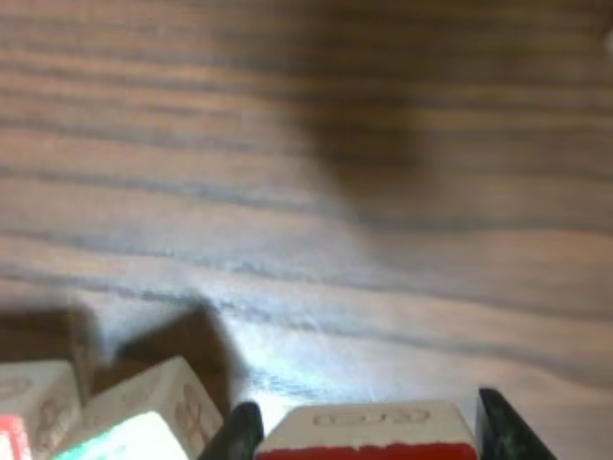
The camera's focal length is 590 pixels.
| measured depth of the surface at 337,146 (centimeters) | 15.2 |
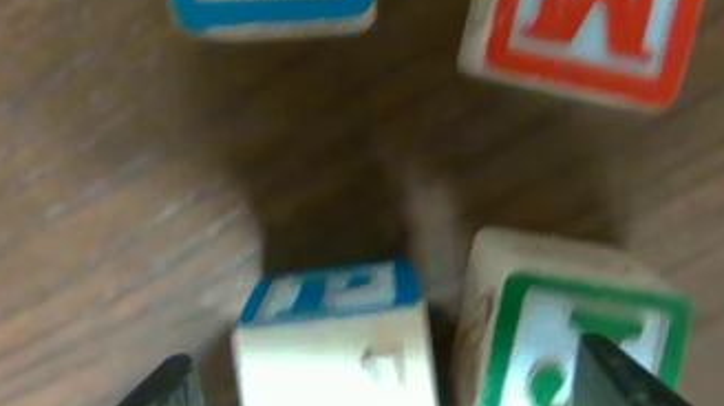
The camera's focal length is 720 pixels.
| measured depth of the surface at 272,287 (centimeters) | 13.1 |
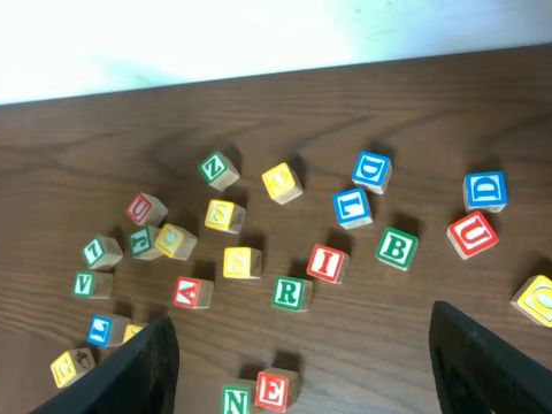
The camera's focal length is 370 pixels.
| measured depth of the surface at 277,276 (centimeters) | 36.6 |
